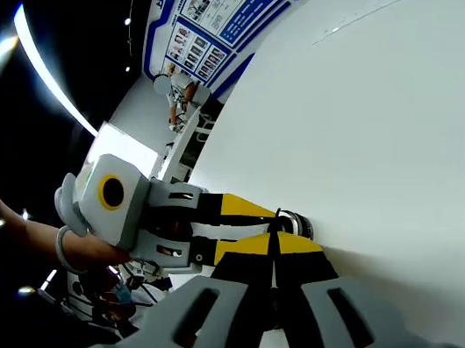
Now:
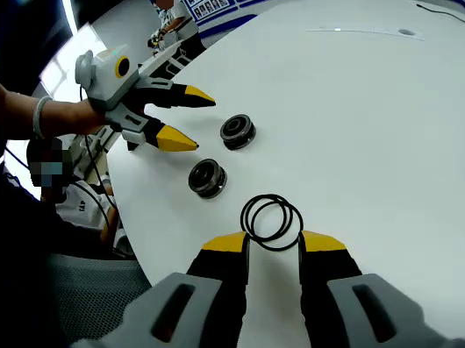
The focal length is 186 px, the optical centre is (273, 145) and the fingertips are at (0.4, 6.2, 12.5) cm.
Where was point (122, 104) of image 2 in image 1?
[144, 232]
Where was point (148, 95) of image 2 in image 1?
[172, 213]
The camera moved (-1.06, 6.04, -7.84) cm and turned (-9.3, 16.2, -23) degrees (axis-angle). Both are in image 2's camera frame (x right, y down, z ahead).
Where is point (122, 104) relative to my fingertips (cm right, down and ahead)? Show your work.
Same point in image 1: (144, 232)
Lens distortion: too large to triangulate
Depth ≈ 17.7 cm
Right of the camera ≈ -19.6 cm
Down from the camera ≈ -5.3 cm
From the fingertips = (right, down, depth) − fingertips = (-19.6, -5.3, 17.7) − (0.4, 6.2, 12.5) = (-20.0, -11.5, 5.2) cm
Would the fingertips close on that exact spot? no
